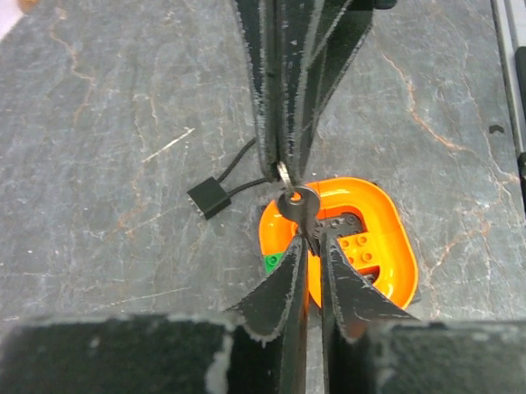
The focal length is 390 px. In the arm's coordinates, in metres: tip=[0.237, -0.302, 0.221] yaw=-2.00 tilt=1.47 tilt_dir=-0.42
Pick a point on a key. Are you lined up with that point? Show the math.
Key: at (298, 211)
Spot straight below the gripper: (314, 243)
Gap right in the image ≈ -0.003 m
Gap up in the image ≈ 0.003 m
Image right, in the arm's axes = (cos(yaw), sin(yaw)) = (cos(-2.00), sin(-2.00)) = (-0.416, -0.909)
Image up, in the arm's axes = (-sin(yaw), cos(yaw)) = (0.909, -0.416)
Move = gap right × image right + gap up × image up = -0.003 × (-0.416, -0.909) + 0.003 × (0.909, -0.416) = (0.004, 0.001) m
New position = tip + move = (0.237, -0.302) + (0.004, 0.001) = (0.241, -0.301) m
Distance to move = √(0.004² + 0.001²) = 0.004 m
Lined up (within 0.02 m)? 0.004 < 0.02, so yes
